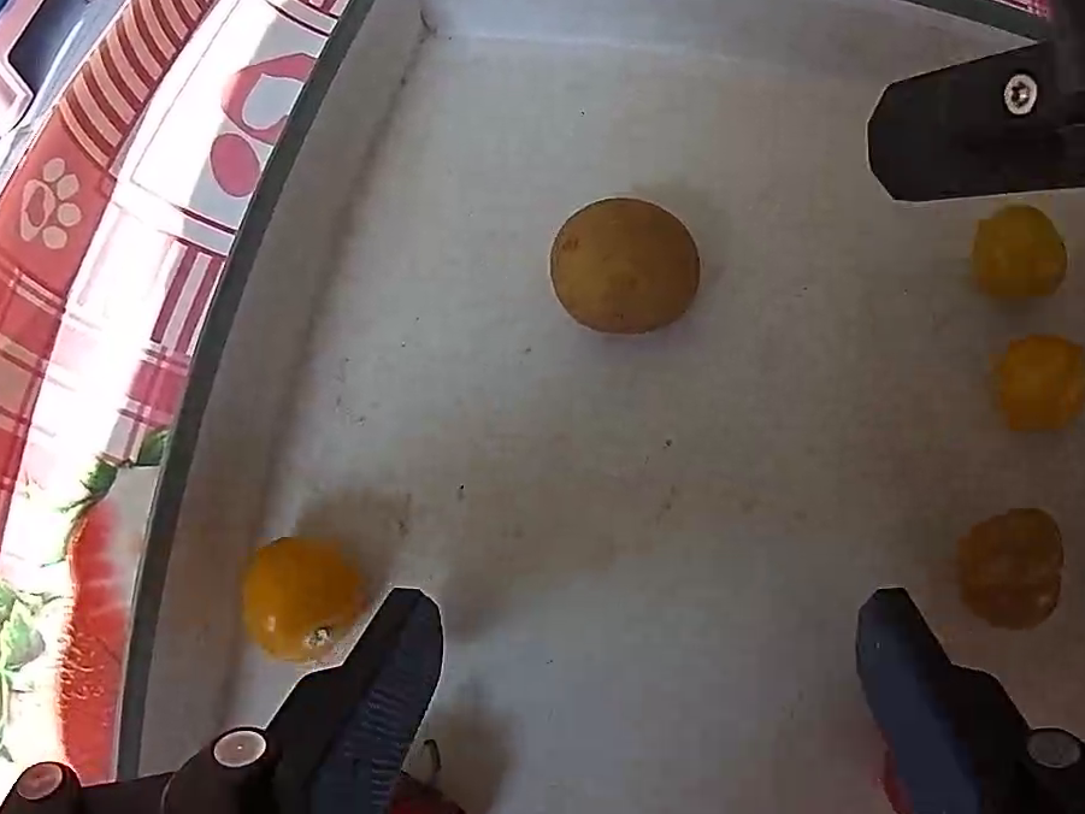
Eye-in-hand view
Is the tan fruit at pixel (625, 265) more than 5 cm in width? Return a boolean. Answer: false
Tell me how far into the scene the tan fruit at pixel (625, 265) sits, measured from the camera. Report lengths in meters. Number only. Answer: 0.129
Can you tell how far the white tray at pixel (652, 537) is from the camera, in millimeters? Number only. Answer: 135
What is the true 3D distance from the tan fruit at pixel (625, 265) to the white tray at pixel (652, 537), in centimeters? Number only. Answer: 5.0
